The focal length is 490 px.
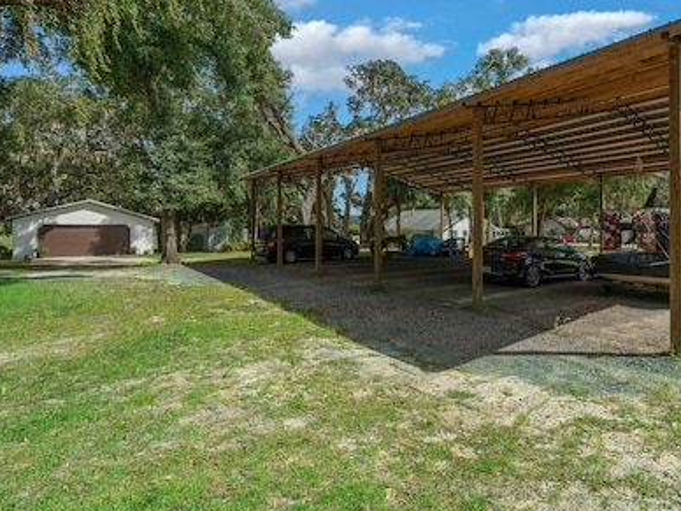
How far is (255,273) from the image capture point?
15702 millimetres

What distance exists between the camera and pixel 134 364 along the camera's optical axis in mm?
5913

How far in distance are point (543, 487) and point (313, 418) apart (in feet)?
6.06

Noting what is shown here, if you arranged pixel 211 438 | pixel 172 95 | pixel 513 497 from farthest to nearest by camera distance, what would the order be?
pixel 172 95 > pixel 211 438 > pixel 513 497

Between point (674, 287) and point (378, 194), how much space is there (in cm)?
725

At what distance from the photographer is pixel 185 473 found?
3.32 m

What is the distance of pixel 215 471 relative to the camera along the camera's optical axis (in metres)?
3.31

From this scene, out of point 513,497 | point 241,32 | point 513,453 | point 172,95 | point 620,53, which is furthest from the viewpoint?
point 172,95

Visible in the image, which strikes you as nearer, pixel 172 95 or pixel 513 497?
pixel 513 497

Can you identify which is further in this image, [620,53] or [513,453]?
[620,53]

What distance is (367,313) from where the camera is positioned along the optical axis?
28.0 ft

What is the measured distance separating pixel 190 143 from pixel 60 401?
49.2 feet

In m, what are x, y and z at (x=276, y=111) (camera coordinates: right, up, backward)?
(-3.19, 7.58, -25.91)

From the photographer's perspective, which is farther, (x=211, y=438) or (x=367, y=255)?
(x=367, y=255)

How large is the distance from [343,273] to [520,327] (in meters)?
8.61

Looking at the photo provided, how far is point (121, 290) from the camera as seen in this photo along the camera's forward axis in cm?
1231

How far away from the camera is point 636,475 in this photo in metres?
2.88

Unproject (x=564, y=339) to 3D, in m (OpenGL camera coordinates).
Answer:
(2.98, -1.12, -6.20)

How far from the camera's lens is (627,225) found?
34.3 ft

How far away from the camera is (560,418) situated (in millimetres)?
3763

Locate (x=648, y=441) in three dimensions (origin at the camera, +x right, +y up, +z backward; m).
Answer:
(2.20, -1.33, -3.28)

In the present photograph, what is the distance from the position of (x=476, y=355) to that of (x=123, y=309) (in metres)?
6.69

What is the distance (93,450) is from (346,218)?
1169 inches
